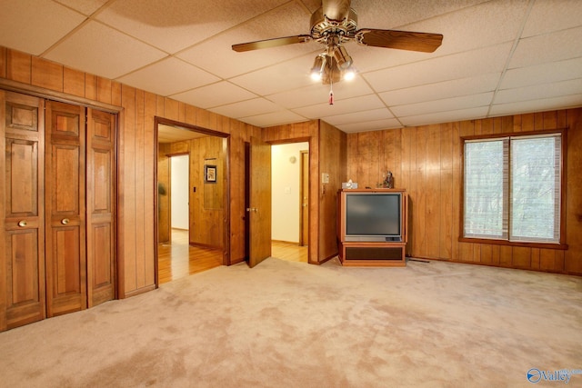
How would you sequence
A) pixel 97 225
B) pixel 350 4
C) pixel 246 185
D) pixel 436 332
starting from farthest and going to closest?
pixel 246 185 → pixel 97 225 → pixel 436 332 → pixel 350 4

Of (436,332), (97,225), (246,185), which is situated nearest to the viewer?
(436,332)

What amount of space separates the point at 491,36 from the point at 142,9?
2.46 meters

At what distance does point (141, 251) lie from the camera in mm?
3162

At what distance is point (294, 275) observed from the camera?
389cm

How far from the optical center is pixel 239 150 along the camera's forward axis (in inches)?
182

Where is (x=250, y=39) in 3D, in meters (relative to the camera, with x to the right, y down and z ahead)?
(-0.31, -1.19, 2.08)

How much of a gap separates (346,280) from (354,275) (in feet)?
0.83

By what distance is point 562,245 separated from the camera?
3924 millimetres

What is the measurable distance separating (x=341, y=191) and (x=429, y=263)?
191 centimetres

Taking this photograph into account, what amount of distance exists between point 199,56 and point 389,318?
296 centimetres

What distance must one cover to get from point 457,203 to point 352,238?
6.33ft

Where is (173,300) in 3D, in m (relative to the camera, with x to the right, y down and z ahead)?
(-1.31, 1.18, 2.99)

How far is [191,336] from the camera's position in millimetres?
2240

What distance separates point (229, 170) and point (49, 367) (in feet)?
10.0

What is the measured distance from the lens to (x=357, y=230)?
4465 millimetres

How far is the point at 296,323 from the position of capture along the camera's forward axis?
2.48 meters

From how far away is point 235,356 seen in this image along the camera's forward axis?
1.98m

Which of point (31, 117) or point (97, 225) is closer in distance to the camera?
point (31, 117)

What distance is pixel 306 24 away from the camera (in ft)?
6.15

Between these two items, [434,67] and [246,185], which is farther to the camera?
[246,185]

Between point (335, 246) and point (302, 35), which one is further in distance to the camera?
point (335, 246)

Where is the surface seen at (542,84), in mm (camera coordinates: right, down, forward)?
(2770, -1202, 2971)
